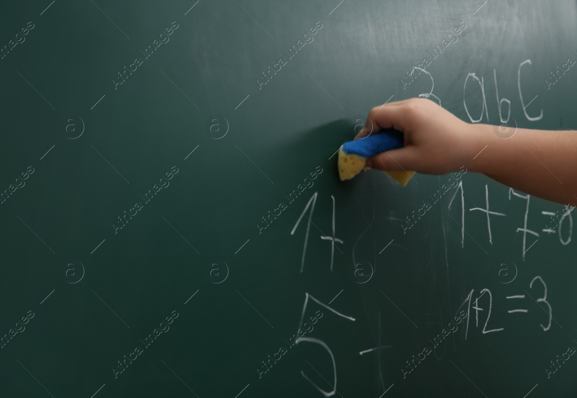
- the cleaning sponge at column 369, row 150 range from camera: 49 cm
